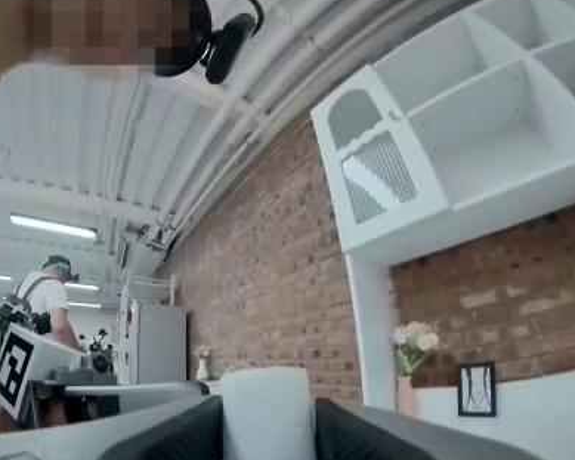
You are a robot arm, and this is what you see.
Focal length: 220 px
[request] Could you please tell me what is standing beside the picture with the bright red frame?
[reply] The picture's frame is actually black, and a vase of pale flowers stands near it.
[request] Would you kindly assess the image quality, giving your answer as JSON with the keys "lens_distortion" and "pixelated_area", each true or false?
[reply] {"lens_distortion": true, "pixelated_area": true}
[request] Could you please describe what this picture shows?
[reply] It is a tilted, wide-angle view from a gripper holding a white object in a room with brick walls, a white shelving unit, flowers in a vase, a framed picture and a person wearing equipment in the background.
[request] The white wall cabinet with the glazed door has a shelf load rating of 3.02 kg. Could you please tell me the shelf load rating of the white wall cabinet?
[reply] 3.02 kg
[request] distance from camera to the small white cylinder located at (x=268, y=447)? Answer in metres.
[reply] Maybe 0.06 m.
